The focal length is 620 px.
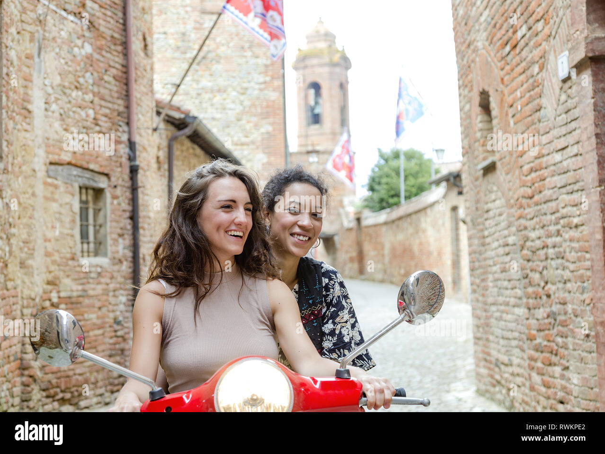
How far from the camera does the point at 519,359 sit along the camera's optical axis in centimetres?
642

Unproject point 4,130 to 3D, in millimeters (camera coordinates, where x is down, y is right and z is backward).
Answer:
(-934, -2889, -5954)

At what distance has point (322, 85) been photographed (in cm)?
4688

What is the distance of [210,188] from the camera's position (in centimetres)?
203

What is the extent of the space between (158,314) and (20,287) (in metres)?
5.17

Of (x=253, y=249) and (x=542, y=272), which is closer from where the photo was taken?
(x=253, y=249)

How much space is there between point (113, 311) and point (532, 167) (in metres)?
5.53

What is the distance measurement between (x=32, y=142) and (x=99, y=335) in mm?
2571

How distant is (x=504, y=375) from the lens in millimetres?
6872

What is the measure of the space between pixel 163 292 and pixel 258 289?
304mm

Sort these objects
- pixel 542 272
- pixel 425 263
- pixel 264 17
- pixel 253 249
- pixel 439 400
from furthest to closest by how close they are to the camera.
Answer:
1. pixel 425 263
2. pixel 264 17
3. pixel 439 400
4. pixel 542 272
5. pixel 253 249

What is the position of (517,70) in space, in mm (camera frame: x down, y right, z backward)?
(-1456, 1995, -5723)

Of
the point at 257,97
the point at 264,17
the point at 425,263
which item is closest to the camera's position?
the point at 264,17

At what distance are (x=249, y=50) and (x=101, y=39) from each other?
28.8 ft

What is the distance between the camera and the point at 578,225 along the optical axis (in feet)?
14.9

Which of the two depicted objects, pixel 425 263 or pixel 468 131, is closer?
pixel 468 131

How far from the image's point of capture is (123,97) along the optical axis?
28.2 ft

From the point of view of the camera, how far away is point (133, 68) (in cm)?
880

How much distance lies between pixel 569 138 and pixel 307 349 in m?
3.50

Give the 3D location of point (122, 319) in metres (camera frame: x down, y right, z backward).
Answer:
(1.24, -2.43, -8.31)

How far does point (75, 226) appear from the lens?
25.2 feet

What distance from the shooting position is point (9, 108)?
240 inches

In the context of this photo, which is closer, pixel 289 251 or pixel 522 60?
pixel 289 251
